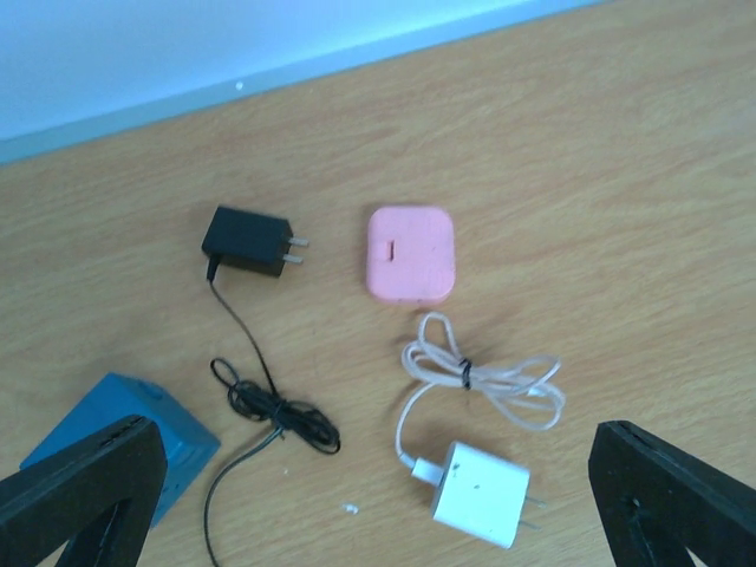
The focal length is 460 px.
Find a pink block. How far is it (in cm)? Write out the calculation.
Position in the image: (409, 252)
Edges: (366, 255), (455, 255)
Span in pixels = 455 − 366 = 89 px
Real span ≈ 5.7 cm
Depth = focal length × real span ÷ span in pixels = 460 × 5.7 ÷ 89 = 29.5 cm
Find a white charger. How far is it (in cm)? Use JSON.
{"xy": [483, 494], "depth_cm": 24.2}
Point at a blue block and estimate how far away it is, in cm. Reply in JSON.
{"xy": [112, 403], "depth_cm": 23.0}
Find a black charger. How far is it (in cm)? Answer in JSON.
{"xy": [248, 240], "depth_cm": 29.4}
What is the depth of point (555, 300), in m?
0.305
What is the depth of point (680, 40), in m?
0.377
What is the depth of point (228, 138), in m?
0.354
